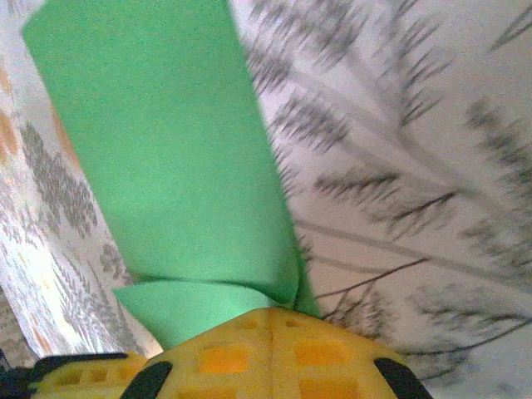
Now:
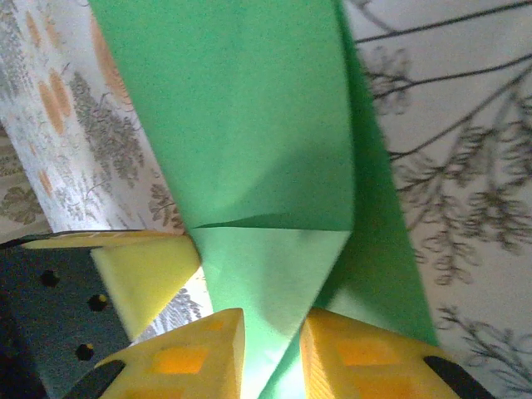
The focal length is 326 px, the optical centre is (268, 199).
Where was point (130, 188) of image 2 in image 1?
[80, 237]
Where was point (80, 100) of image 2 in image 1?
[30, 146]
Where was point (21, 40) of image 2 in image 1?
out of view
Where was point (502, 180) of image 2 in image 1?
[365, 332]
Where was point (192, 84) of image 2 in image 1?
[149, 187]
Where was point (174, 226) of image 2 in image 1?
[124, 282]
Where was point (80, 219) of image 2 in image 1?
[18, 242]
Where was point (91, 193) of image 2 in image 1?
[34, 225]
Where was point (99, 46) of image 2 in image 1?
[57, 116]
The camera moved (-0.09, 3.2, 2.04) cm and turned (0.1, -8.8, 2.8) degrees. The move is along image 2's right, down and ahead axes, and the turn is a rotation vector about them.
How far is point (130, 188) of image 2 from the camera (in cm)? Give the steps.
Same point in image 1: (80, 237)
Lens distortion: small
Without the rotation = (80, 237) rotated by (-0.1, 8.8, -2.8) degrees = (144, 242)
Shift in y = 242 - 188 = 54 px
Pixels from centre = 242 - 199 = 43 px
Depth = (focal length * move down - pixels from centre * move ahead) / shift = (326 * 3.2 - 43 * 2.04) / 54 = (1043.2 - 87.72) / 54 = 955.48 / 54 = 17.7 cm
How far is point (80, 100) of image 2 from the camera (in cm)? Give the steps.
Same point in image 1: (30, 146)
Lens distortion: small
Without the rotation = (30, 146) rotated by (-0.1, 8.8, -2.8) degrees = (98, 161)
Shift in y = 161 - 100 = 61 px
Pixels from centre = 161 - 199 = -38 px
Depth = (focal length * move down - pixels from centre * move ahead) / shift = (326 * 3.2 - (-38) * 2.04) / 61 = (1043.2 - (-77.52)) / 61 = 1120.72 / 61 = 18.4 cm
